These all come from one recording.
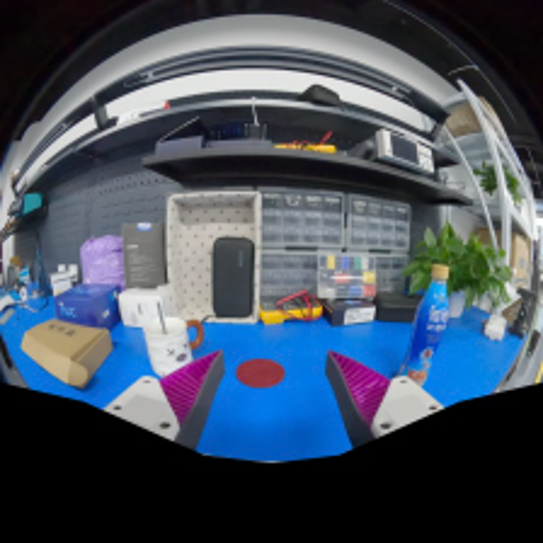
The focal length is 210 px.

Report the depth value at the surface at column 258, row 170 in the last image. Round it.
Its depth is about 25 inches.

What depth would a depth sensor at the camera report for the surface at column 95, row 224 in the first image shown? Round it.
Its depth is about 28 inches.

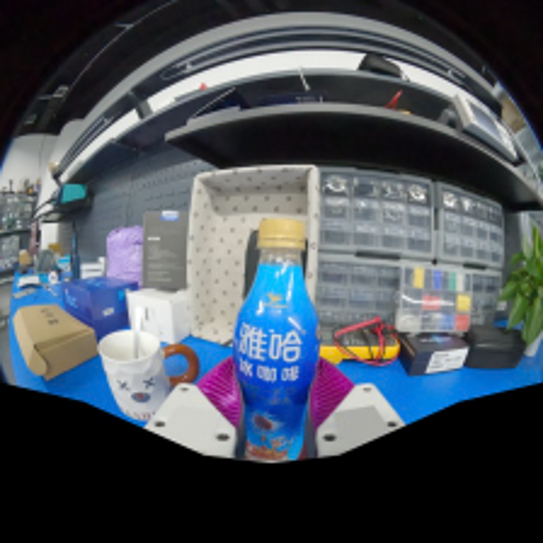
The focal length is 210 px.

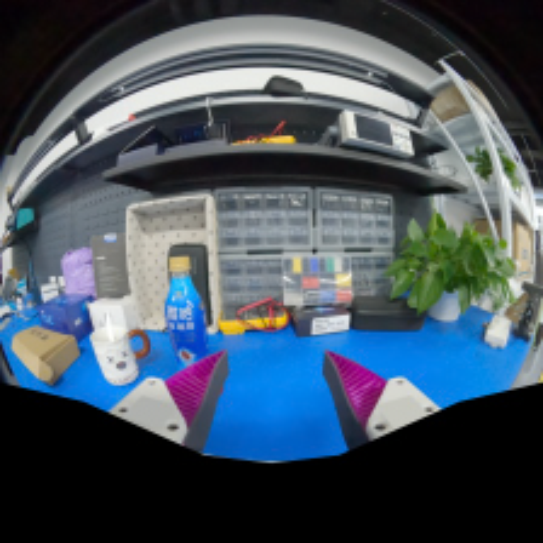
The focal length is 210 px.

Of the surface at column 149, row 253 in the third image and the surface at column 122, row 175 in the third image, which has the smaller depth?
That's the surface at column 122, row 175 in the third image.

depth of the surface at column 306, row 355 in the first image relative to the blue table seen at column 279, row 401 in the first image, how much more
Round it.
Looks like 5 inches.

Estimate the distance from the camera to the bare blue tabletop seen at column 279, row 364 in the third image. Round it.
Roughly 15 inches.

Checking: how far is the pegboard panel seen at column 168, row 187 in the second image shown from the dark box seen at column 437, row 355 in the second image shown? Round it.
Somewhere around 38 inches.

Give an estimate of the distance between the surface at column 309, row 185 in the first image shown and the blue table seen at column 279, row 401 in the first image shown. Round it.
Roughly 28 inches.

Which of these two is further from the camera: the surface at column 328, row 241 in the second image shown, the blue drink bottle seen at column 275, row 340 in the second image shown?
The farther one is the surface at column 328, row 241 in the second image shown.

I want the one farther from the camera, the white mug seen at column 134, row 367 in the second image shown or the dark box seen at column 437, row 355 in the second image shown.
Farther: the dark box

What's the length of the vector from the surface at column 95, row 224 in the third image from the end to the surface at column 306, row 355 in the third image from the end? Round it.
About 41 inches, straight-line.

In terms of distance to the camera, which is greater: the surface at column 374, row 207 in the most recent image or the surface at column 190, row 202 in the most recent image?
I'd go with the surface at column 374, row 207 in the most recent image.

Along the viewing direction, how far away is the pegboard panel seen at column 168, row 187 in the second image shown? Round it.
That's 29 inches.

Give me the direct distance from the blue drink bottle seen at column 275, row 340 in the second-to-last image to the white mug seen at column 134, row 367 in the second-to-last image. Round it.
I get 6 inches.

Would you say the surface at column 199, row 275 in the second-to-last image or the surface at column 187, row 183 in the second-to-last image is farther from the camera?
The surface at column 187, row 183 in the second-to-last image is the more distant one.

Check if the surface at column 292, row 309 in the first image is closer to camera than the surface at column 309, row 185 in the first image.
yes

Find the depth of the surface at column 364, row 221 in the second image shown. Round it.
The surface at column 364, row 221 in the second image shown sits about 16 inches away.

